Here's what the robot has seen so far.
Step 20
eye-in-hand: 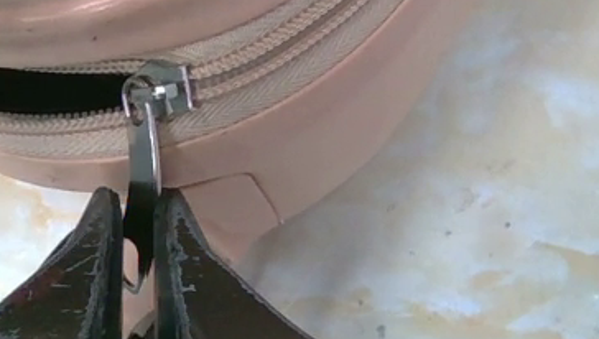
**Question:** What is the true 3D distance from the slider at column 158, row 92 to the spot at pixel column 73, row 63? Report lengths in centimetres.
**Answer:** 1.7cm.

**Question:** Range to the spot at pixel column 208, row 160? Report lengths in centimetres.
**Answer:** 15.0cm.

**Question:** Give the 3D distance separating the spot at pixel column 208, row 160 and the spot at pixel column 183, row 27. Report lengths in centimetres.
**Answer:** 3.5cm.

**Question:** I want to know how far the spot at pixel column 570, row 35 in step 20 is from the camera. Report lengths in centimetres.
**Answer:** 26.5cm.

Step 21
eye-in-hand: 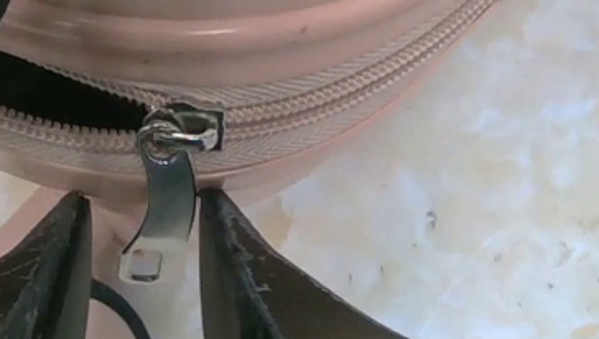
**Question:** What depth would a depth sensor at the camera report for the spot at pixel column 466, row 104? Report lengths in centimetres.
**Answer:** 27.9cm.

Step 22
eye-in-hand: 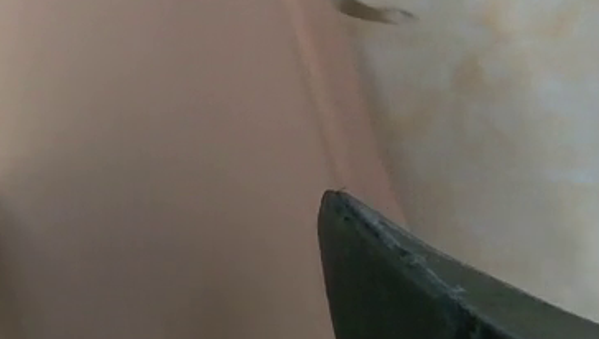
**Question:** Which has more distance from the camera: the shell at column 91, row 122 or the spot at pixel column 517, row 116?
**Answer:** The spot at pixel column 517, row 116.

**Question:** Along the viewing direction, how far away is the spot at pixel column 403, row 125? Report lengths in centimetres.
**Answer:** 32.1cm.

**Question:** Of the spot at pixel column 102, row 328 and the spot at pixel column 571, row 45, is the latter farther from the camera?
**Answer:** Yes.

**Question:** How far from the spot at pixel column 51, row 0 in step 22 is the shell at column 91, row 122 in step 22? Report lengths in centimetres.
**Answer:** 3.4cm.

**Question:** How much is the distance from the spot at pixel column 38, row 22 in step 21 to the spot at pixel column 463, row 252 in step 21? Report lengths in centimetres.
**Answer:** 19.0cm.

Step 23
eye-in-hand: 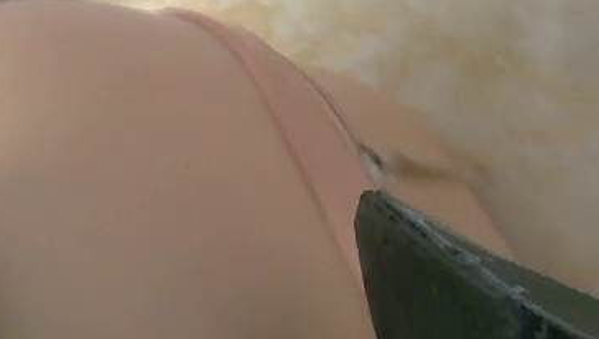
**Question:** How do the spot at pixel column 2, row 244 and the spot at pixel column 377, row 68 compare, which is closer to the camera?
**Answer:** The spot at pixel column 2, row 244.

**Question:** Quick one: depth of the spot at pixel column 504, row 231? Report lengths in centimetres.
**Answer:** 29.0cm.

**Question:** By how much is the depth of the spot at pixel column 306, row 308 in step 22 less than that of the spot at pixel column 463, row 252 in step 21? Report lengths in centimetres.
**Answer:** 8.9cm.

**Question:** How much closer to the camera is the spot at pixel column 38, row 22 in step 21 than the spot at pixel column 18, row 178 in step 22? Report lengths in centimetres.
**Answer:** 4.1cm.

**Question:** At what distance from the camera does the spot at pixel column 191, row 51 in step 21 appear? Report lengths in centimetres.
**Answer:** 11.1cm.

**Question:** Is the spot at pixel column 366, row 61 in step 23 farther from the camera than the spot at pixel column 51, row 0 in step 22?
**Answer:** Yes.

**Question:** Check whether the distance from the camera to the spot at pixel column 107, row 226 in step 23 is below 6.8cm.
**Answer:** No.

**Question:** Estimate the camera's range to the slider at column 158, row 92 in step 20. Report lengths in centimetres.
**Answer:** 13.2cm.

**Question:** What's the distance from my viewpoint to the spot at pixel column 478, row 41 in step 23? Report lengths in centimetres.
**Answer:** 29.8cm.

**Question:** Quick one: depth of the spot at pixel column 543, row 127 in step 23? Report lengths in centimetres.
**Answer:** 27.9cm.

